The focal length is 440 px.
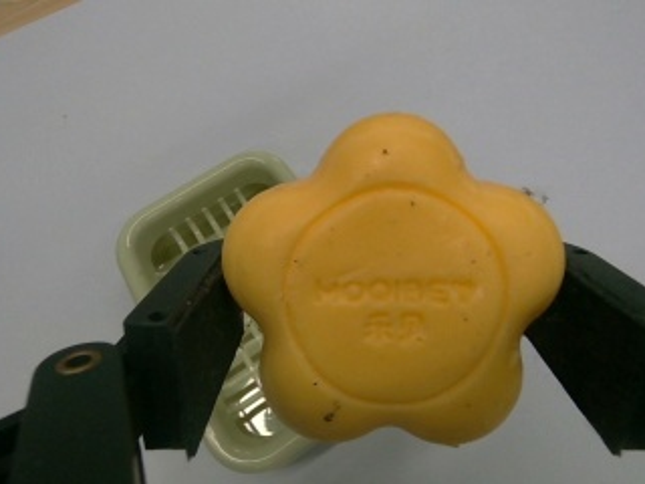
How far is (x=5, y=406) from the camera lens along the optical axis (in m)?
0.201

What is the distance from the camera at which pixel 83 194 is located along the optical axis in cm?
24.1

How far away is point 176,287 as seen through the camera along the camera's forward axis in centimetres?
7.8

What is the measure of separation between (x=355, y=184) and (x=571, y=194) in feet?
0.623

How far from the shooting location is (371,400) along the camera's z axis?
2.77 inches

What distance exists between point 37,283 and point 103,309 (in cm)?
4.0

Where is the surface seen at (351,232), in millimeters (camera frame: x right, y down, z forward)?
(5, -1, 69)

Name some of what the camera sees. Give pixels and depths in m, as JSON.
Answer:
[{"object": "soap dish", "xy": [186, 228], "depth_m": 0.207}]

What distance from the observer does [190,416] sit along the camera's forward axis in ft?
0.237

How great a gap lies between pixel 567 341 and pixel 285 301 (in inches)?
2.16

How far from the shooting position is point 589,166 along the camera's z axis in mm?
220

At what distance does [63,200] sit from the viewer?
240 millimetres

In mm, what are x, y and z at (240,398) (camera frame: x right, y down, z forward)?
(-33, 64, 180)

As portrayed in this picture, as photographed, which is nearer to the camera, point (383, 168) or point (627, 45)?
point (383, 168)

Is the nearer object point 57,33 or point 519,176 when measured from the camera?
point 519,176

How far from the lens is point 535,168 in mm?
223

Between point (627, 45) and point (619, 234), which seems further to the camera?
point (627, 45)
